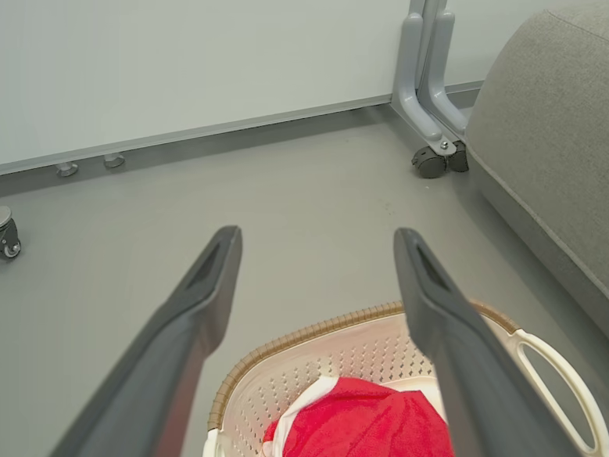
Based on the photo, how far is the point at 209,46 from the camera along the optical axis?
24.00 inches

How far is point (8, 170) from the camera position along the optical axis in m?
0.65

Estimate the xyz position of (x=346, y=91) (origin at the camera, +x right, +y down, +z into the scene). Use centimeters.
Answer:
(8.5, -27.3, 75.3)

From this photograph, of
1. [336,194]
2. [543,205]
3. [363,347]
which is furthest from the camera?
[336,194]

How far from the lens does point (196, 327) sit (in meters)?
0.07

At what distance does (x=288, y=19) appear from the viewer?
0.62 m

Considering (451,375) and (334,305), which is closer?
(451,375)

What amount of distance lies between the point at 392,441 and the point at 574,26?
507mm

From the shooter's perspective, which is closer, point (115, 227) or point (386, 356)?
point (386, 356)

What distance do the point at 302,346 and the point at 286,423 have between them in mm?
93

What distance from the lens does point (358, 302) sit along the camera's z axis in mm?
552

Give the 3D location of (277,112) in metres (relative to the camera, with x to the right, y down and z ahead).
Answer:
(-0.052, -0.226, 0.734)

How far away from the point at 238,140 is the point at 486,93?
484 mm

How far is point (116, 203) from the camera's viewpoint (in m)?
0.69

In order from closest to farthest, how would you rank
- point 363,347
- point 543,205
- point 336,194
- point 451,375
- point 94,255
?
point 451,375, point 363,347, point 543,205, point 94,255, point 336,194

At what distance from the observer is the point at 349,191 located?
27.70 inches

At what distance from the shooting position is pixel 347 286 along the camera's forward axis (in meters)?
0.57

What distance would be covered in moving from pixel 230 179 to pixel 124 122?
206 millimetres

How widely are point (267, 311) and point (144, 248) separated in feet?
0.77

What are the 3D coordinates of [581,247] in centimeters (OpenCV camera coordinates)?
(32.6, 2.3, 44.3)

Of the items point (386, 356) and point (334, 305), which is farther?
point (334, 305)

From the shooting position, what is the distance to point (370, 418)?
0.39 metres

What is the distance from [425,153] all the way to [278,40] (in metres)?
0.33
